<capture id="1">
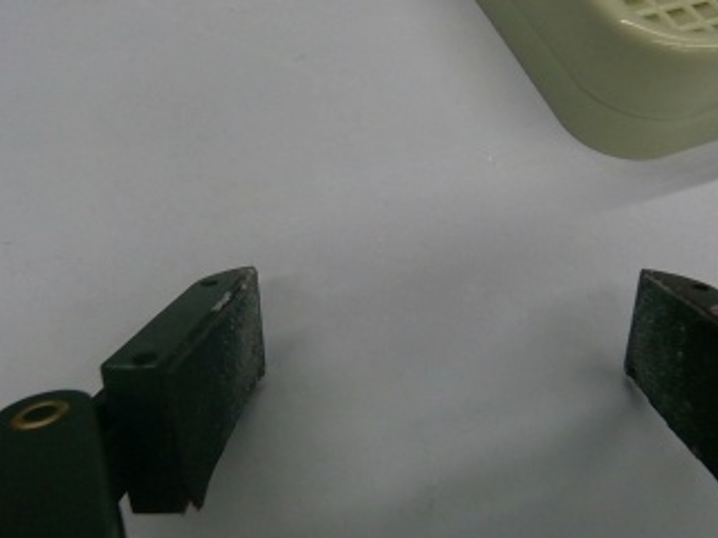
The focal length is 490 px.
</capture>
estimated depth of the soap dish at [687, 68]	104 millimeters
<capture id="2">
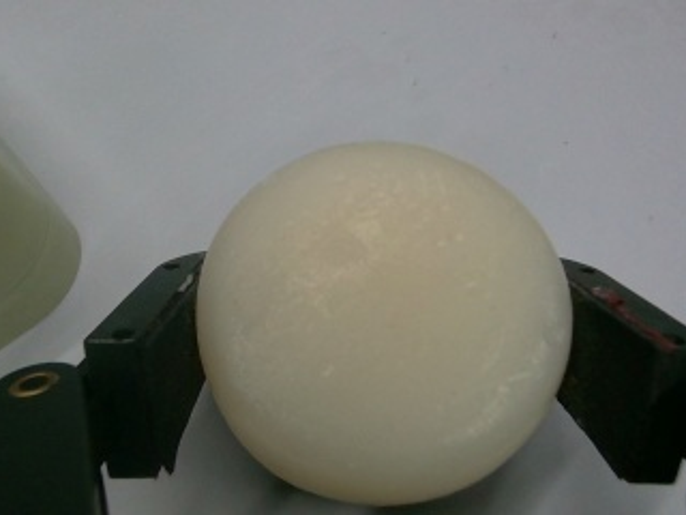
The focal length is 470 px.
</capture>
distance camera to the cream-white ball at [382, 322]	69 millimeters
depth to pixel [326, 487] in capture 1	93 millimeters
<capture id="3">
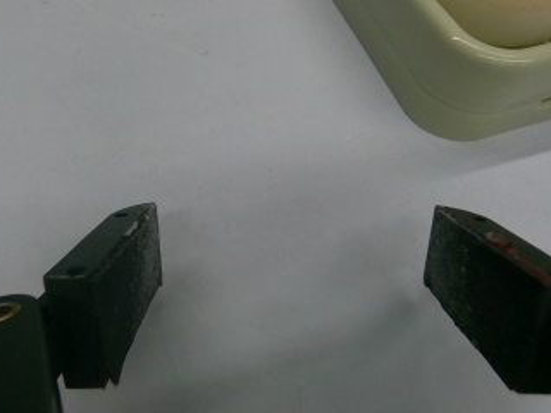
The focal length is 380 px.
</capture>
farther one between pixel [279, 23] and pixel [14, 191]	Pixel [279, 23]
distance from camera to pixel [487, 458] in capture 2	65 millimeters
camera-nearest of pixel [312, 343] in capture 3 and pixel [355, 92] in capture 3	Pixel [312, 343] in capture 3
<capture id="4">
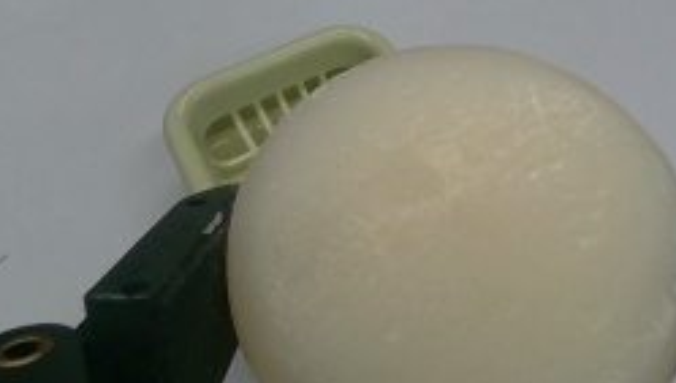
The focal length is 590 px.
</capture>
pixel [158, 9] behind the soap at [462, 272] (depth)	204 millimeters
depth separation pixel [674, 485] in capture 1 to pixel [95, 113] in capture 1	56 millimeters
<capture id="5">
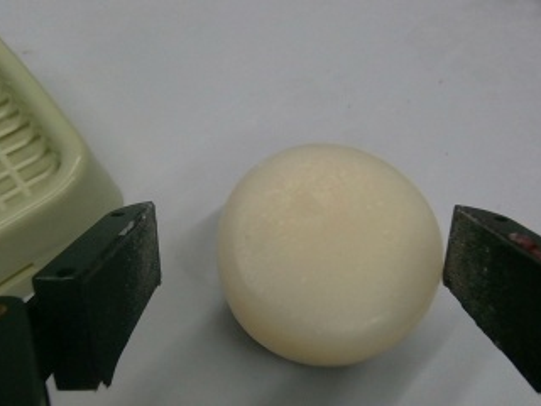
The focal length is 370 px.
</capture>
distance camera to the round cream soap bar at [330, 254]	99 millimeters
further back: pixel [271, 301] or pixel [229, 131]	Pixel [229, 131]
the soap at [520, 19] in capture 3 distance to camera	121 millimeters
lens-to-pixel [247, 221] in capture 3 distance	118 millimeters
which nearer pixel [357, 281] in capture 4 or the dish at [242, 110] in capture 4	Pixel [357, 281] in capture 4
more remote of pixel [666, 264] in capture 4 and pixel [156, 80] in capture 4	Pixel [156, 80] in capture 4
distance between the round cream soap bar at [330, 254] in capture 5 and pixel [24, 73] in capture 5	128 millimeters
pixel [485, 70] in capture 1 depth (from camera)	146 millimeters
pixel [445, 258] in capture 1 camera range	115 millimeters
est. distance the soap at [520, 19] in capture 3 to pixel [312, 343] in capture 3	119 millimeters
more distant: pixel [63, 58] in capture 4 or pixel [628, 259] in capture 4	Pixel [63, 58] in capture 4
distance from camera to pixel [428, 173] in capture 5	160 millimeters
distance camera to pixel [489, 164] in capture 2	135 millimeters
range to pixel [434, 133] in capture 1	135 millimeters
